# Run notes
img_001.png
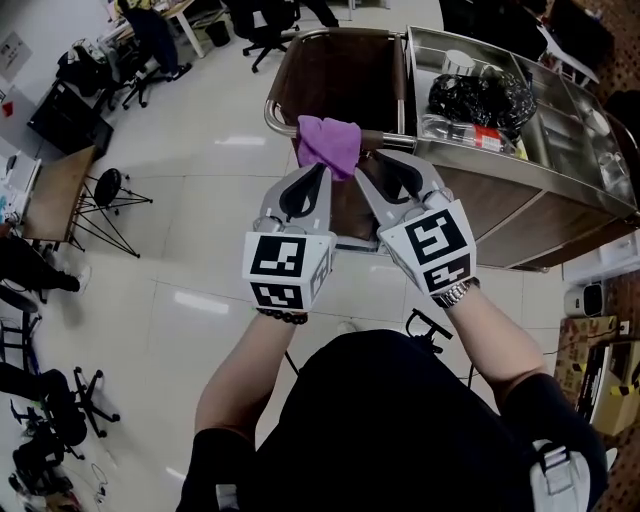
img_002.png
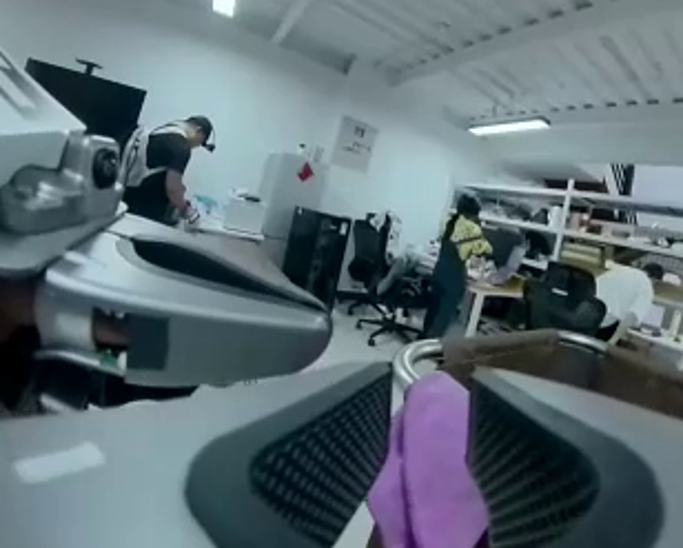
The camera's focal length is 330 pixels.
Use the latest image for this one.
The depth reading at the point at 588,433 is 5.9 centimeters.
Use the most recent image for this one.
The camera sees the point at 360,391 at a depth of 9.6 centimeters.
